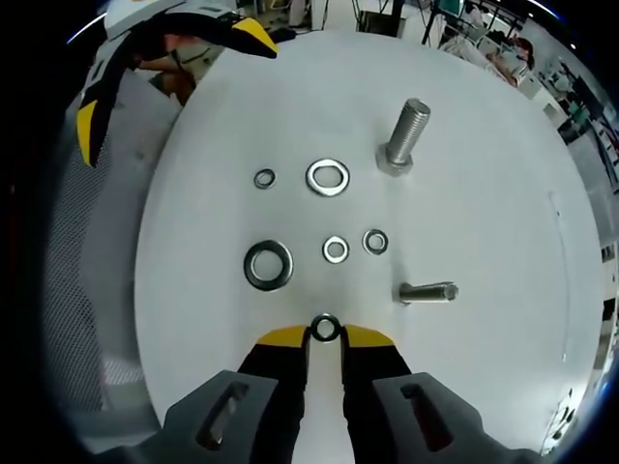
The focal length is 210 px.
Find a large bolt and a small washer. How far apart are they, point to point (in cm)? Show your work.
Large bolt: at (394, 159), depth ≈ 14.8 cm
Small washer: at (338, 241), depth ≈ 14.4 cm
Offset in the image plane ≈ 8.0 cm
Depth offset = 14.8 - 14.4 = 0.4 cm
Distance = √(offset in the image plane² + depth offset²) = √(8.0² + 0.4²) = 8.0 cm
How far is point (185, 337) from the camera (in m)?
0.124
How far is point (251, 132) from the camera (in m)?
0.178
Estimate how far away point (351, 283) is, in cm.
13.6
